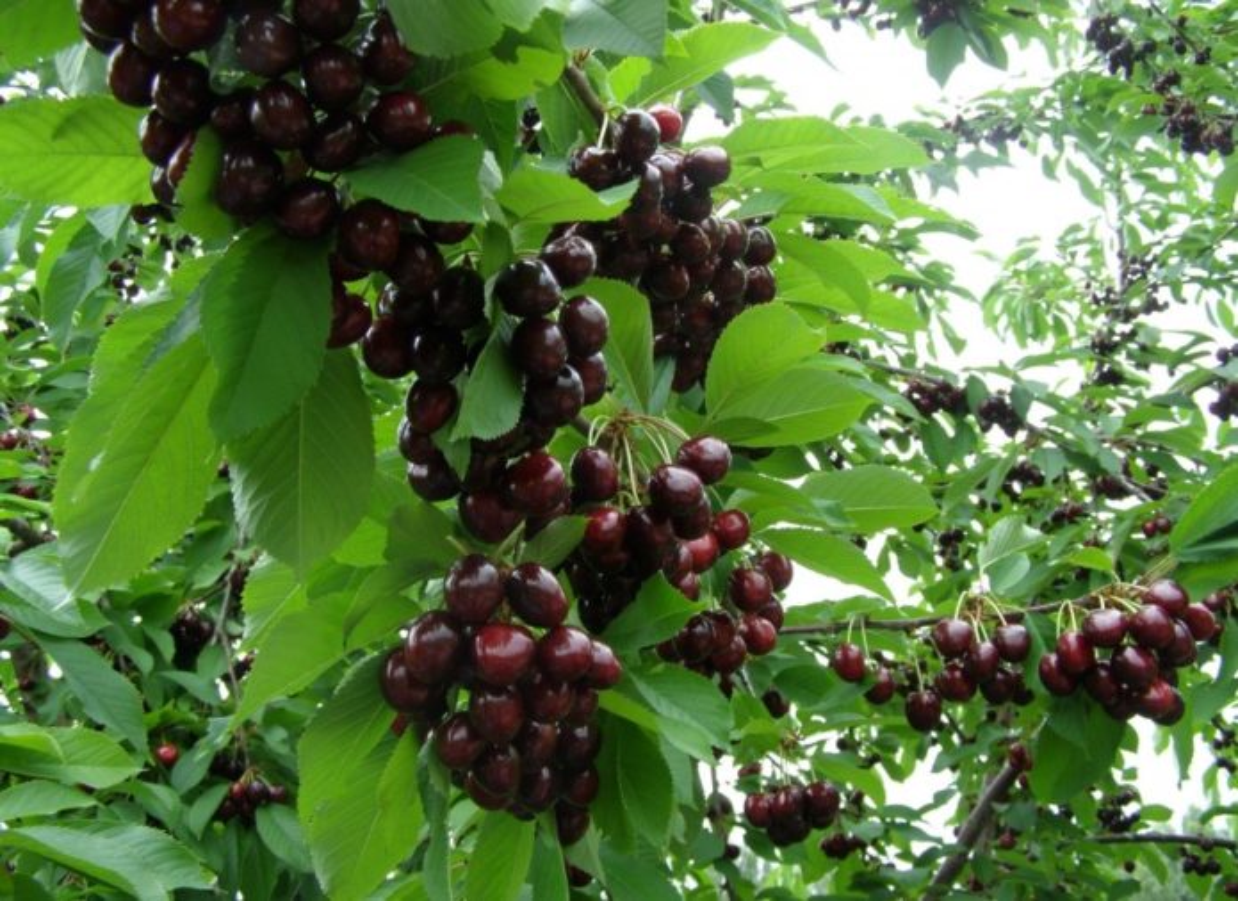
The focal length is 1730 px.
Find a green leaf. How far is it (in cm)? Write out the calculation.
Location: (141, 472)
Endpoints: (81, 590), (203, 348)
Apparent size = √((203 − 81)² + (590 − 348)²) = 271 px
Physical size ≈ 10.3 cm
Distance = focal length × physical size ÷ apparent size = 1730 × 10.3 ÷ 271 = 65.8 cm
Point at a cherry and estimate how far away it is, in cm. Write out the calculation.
Location: (385, 52)
Endpoints: (378, 13), (390, 84)
Apparent size = √((390 − 378)² + (84 − 13)²) = 72 px
Physical size ≈ 2.6 cm
Distance = focal length × physical size ÷ apparent size = 1730 × 2.6 ÷ 72 = 62.5 cm
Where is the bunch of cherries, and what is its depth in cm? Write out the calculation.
Location: (508, 689)
Endpoints: (455, 565), (569, 843)
Apparent size = √((569 − 455)² + (843 − 565)²) = 300 px
Physical size ≈ 11.6 cm
Distance = focal length × physical size ÷ apparent size = 1730 × 11.6 ÷ 300 = 66.9 cm
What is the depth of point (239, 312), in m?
0.614
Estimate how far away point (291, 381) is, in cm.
61.7
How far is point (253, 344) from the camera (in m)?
0.615
